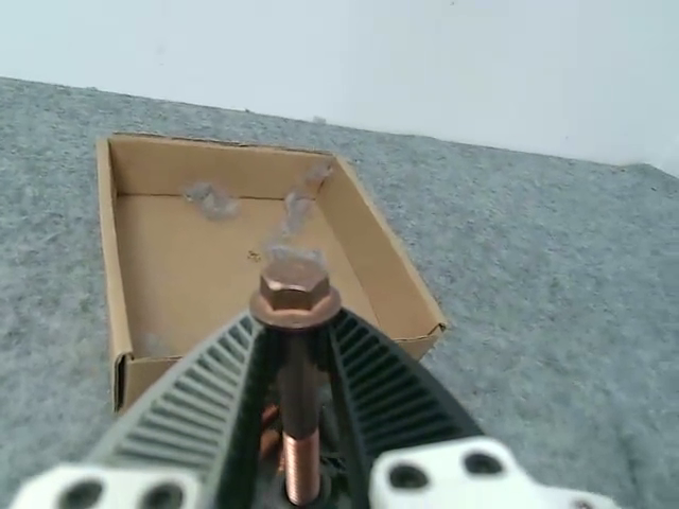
Give me the range from the camera to the copper bolt seen at column 294, row 360. (Unit: inches)
4.5
Which is at a greater distance from the camera, point column 386, row 444 or point column 353, row 338?
point column 353, row 338
From where the camera stands, is point column 205, row 349 or point column 472, row 470 closer?
point column 472, row 470
For this image, is the camera closer to point column 363, row 471 or not, when compared with point column 256, row 374?
Yes
